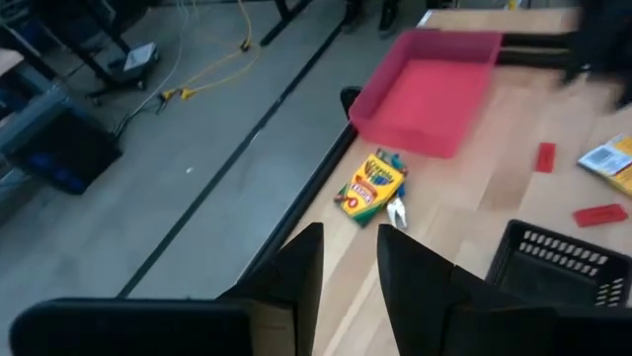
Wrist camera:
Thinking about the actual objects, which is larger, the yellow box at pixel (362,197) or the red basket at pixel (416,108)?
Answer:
the red basket
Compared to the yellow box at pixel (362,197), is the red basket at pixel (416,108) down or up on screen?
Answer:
up
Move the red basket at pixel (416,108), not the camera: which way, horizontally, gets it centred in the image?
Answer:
left
